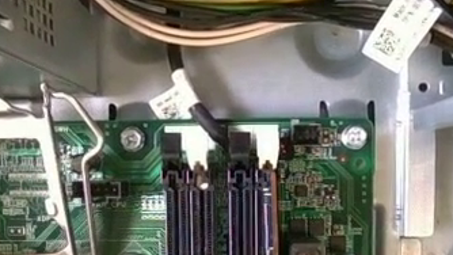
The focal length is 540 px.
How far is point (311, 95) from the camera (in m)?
0.183
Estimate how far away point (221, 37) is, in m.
0.174
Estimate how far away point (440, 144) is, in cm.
18.5
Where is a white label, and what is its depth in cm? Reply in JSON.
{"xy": [407, 19], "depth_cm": 14.4}
